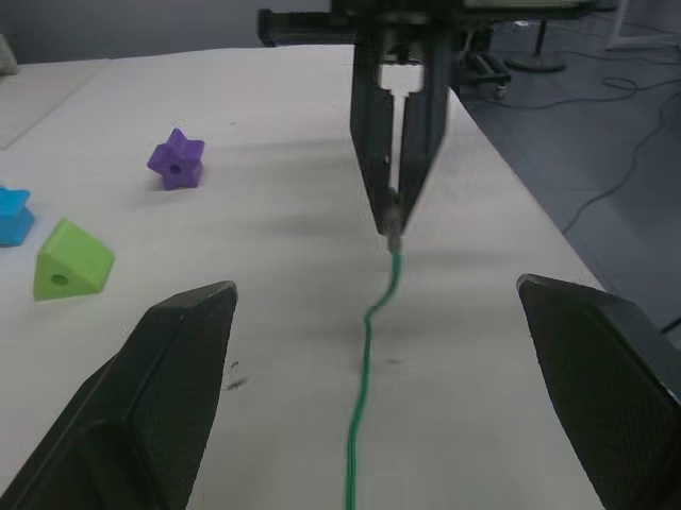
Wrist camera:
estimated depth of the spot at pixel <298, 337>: 0.18 meters
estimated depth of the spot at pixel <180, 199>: 0.28 meters
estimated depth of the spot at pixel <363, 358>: 0.17 meters
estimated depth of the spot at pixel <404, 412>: 0.15 meters
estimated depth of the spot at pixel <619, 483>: 0.07 meters
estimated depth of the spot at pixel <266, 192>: 0.28 meters
